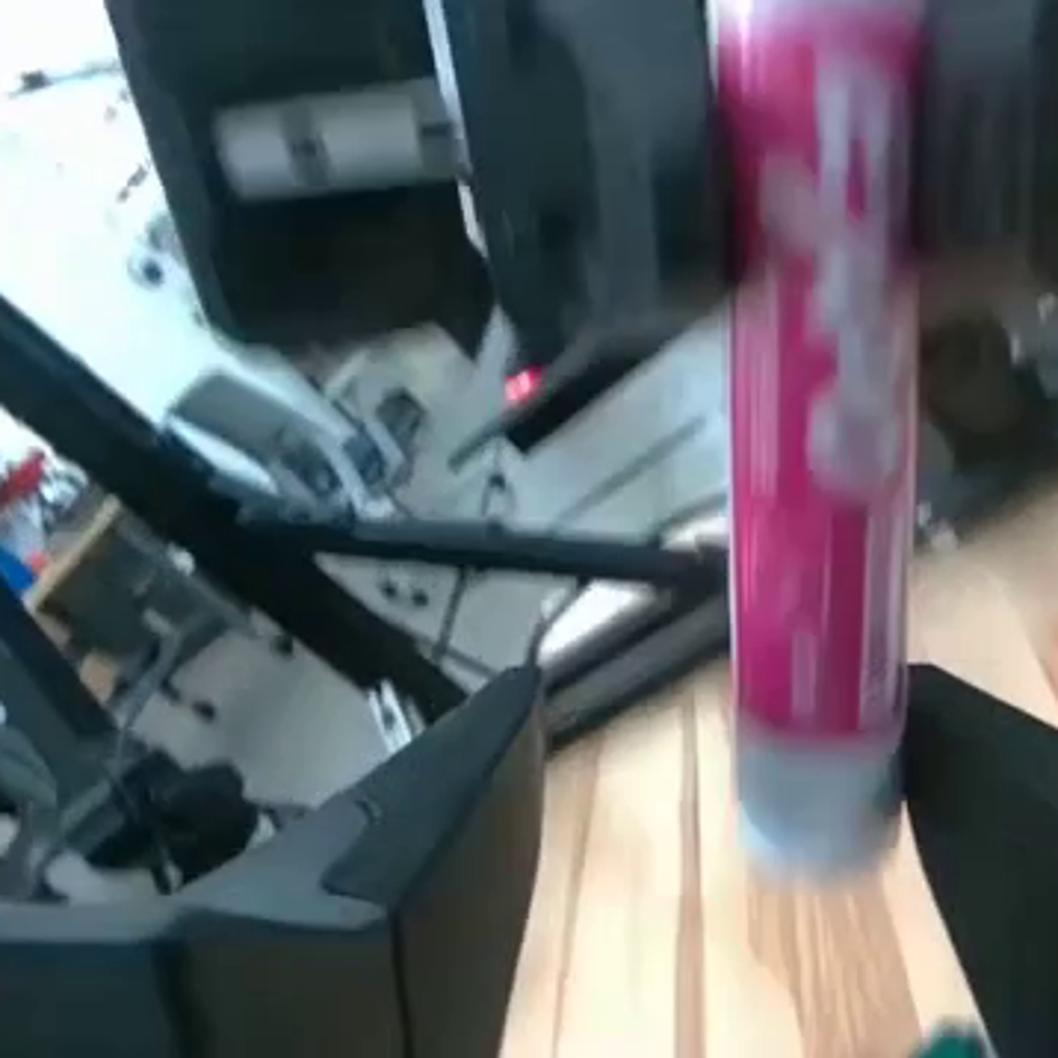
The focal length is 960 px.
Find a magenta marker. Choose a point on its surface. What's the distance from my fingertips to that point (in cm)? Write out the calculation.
Where the fingertips would meet: pixel (720, 696), depth ~ 10.9 cm
Magenta marker: pixel (817, 54), depth ~ 6.6 cm
Forward = object depth - fingertip depth = 6.6 - 10.9 = -4.3 cm
Right of the fingertips ~ 0.3 cm
Down from the fingertips ~ -5.2 cm
Distance = sqrt(forward**2 + right**2 + down**2) = sqrt((-4.3)**2 + 0.3**2 + (-5.2)**2) = 6.8 cm
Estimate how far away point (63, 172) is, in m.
3.554
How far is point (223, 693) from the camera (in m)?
3.944
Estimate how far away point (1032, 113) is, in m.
0.065
